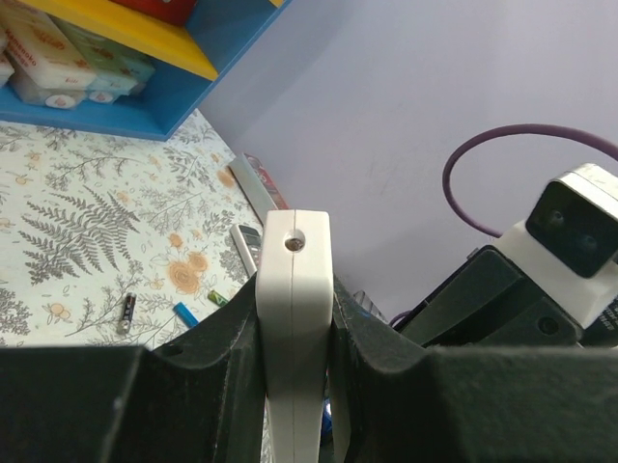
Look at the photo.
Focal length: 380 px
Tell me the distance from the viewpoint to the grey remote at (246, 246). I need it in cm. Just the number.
57.0
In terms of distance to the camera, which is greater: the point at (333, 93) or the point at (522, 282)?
point at (333, 93)
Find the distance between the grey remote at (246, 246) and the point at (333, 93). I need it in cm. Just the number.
38.0
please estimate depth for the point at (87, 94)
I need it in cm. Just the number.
47.4
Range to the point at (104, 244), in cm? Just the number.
38.8
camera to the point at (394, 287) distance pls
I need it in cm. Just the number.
82.0
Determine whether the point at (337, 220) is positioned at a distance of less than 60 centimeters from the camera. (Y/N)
N.
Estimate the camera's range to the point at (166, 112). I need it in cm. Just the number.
58.5
